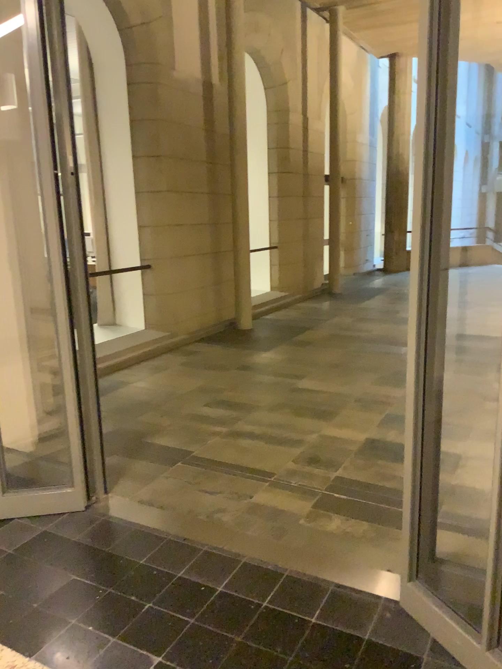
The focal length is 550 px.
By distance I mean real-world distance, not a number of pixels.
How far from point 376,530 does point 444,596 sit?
1.67 ft

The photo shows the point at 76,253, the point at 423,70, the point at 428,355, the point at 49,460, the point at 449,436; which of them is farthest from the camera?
the point at 449,436

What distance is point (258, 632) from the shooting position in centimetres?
200

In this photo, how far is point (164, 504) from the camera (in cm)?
288

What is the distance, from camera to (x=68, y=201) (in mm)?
2586

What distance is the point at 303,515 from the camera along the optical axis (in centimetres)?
276

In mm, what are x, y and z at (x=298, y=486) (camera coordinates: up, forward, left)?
(-875, 3053, -265)

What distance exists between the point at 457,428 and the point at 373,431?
1.96 ft

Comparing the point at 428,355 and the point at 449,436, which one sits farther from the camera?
the point at 449,436

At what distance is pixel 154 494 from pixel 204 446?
2.14ft

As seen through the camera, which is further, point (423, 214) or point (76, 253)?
point (76, 253)

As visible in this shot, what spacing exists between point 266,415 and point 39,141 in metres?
2.43

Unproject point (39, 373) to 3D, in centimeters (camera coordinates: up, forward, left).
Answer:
(-31, 371, 141)

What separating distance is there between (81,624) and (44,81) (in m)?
2.25

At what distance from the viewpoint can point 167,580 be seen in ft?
7.51

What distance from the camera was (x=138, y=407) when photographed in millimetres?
4359

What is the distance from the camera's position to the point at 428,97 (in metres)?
1.68

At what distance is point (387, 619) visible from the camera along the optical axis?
2.03m

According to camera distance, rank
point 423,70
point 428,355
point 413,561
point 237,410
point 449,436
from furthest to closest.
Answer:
1. point 237,410
2. point 449,436
3. point 413,561
4. point 428,355
5. point 423,70

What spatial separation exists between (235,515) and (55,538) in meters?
0.86

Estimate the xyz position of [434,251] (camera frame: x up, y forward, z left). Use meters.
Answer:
(0.25, 1.83, -0.61)

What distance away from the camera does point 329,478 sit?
3.13m

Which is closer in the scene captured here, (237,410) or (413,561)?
(413,561)
